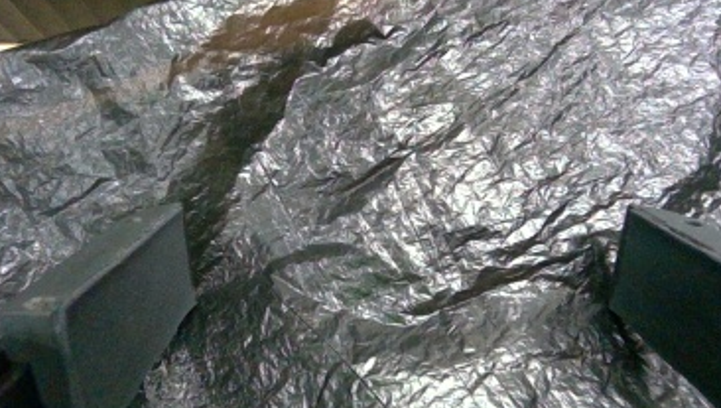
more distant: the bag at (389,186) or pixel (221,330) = bag at (389,186)
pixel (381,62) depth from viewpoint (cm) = 13
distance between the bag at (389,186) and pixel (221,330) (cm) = 5
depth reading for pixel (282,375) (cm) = 9
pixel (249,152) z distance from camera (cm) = 11
